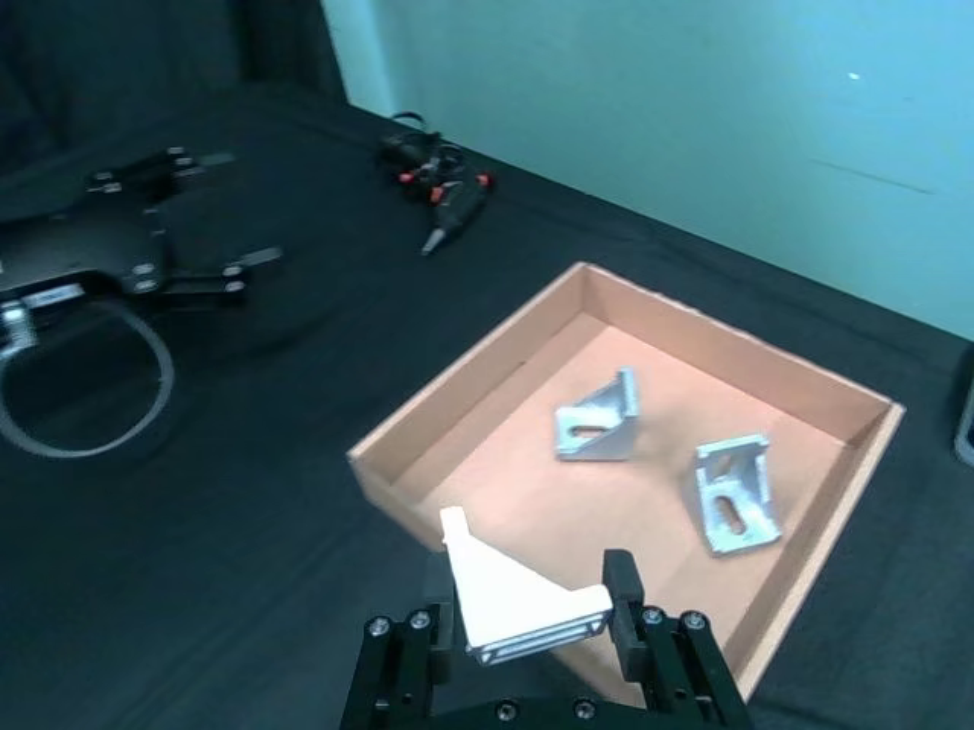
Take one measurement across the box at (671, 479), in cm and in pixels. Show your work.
Physical span ≈ 20.1 cm
Edge pixels: (445, 372), (827, 553)
Apparent span = √((827 - 445)² + (553 - 372)²) = 423 px
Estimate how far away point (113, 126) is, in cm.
70.9
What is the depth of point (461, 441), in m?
0.348
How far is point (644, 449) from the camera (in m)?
0.338
